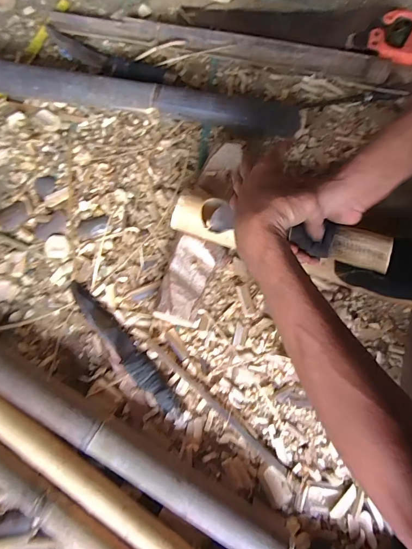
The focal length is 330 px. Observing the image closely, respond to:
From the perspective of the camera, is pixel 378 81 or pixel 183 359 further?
pixel 378 81

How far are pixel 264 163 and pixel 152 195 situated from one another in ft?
0.928

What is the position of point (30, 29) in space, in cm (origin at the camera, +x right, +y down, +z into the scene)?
(-36.3, -50.5, 62.6)

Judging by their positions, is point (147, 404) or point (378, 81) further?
point (378, 81)

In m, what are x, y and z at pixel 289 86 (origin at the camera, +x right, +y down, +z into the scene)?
(0.166, -0.379, 0.638)

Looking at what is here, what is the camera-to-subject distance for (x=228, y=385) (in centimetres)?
53.9

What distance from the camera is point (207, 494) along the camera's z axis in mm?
468

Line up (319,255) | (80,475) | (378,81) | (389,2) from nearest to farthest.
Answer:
1. (319,255)
2. (80,475)
3. (378,81)
4. (389,2)

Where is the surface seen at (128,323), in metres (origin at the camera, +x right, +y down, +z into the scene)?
(-0.131, 0.082, 0.546)

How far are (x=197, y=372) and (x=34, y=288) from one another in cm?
30.9

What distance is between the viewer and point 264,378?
545mm

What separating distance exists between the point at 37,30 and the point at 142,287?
1.899 feet

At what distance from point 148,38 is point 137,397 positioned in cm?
68.0

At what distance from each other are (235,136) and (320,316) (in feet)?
1.493

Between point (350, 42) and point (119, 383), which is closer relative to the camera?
point (119, 383)

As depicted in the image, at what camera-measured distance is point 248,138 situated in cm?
62.0

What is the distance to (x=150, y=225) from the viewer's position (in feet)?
1.891

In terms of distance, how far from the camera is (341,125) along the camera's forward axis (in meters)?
0.638

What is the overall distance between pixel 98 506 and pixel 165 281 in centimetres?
32.2

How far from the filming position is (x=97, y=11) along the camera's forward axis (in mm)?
642

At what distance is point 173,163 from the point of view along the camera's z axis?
60.0 cm

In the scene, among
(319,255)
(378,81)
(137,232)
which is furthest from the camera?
(378,81)

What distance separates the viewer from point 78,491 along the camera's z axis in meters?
0.464
